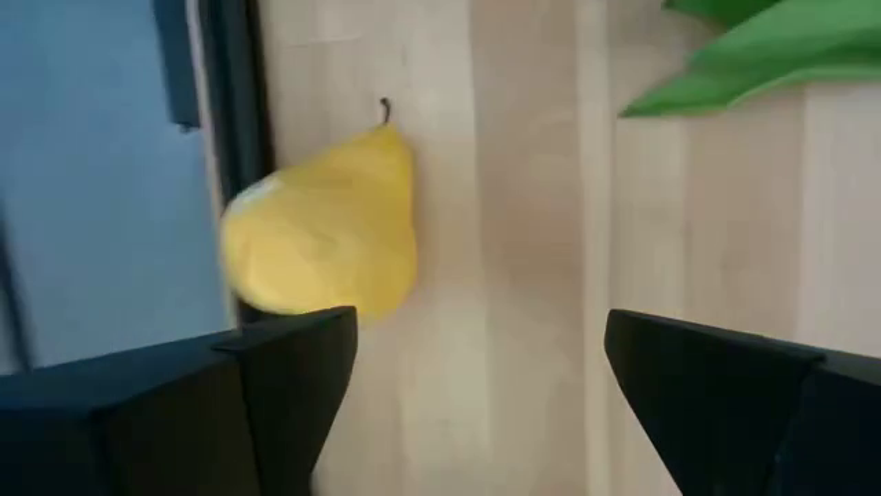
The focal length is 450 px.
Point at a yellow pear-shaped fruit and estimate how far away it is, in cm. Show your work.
Position in the image: (324, 236)
Edge pixels: (222, 226), (414, 220)
Apparent size = √((414 − 222)² + (226 − 220)²) = 192 px
Actual size ≈ 7.4 cm
Depth = focal length × actual size ÷ apparent size = 450 × 7.4 ÷ 192 = 17.3 cm
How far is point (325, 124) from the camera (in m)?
0.22
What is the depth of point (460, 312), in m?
0.22
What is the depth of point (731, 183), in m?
0.20
